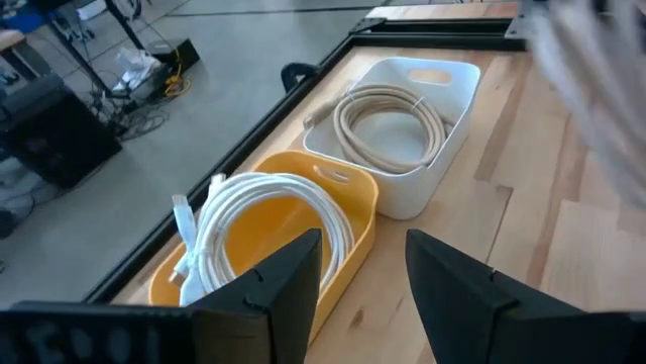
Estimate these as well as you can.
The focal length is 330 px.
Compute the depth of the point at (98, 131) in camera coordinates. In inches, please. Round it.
85 inches

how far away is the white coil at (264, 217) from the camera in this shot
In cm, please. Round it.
38 centimeters

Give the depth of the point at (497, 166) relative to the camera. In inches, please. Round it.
15 inches

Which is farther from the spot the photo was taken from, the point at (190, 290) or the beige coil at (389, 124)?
The beige coil at (389, 124)

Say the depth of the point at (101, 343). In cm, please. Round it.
4 centimeters

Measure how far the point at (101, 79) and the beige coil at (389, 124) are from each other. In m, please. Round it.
2.87 meters

